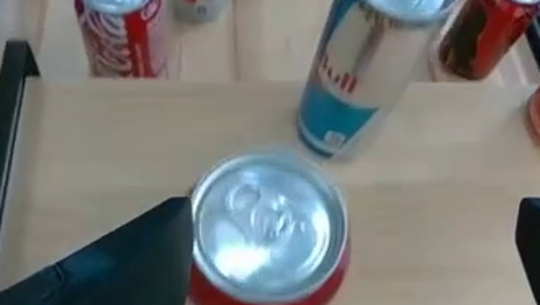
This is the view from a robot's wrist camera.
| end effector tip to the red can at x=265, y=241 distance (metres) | 0.077 |
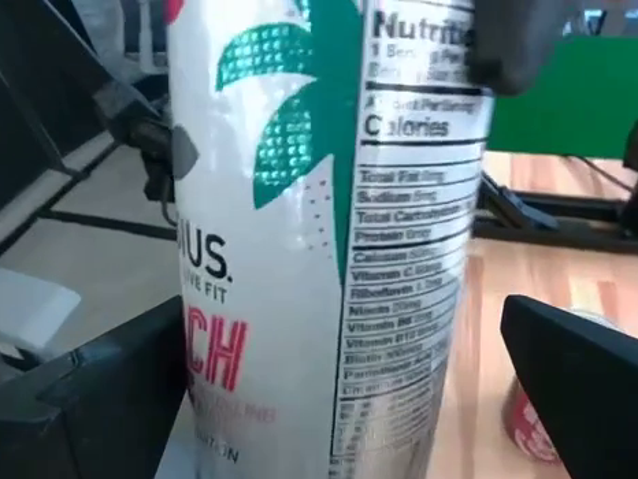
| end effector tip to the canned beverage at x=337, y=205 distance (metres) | 0.051 |
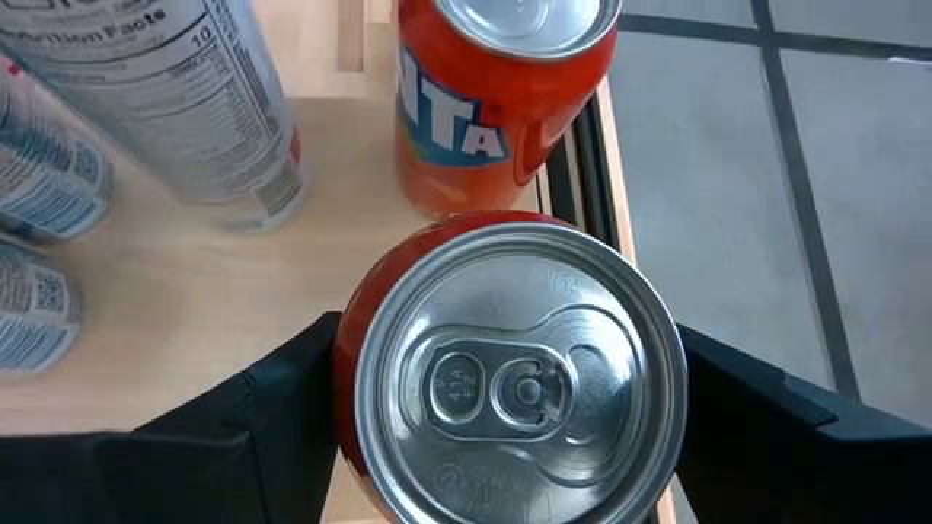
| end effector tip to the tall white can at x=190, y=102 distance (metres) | 0.100 |
